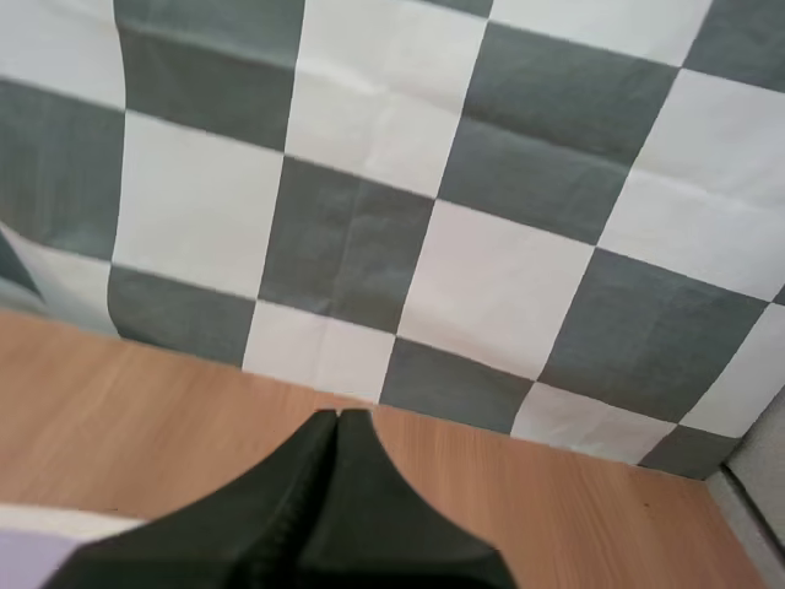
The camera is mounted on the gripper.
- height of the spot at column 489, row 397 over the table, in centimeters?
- 4.2 cm
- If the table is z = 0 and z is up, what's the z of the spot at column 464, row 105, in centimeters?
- 31.7 cm
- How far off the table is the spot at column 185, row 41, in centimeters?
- 30.4 cm
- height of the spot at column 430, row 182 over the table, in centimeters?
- 24.4 cm
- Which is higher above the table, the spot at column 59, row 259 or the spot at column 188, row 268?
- The spot at column 188, row 268
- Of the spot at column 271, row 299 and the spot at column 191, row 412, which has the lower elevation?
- The spot at column 191, row 412
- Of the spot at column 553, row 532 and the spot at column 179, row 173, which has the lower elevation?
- The spot at column 553, row 532
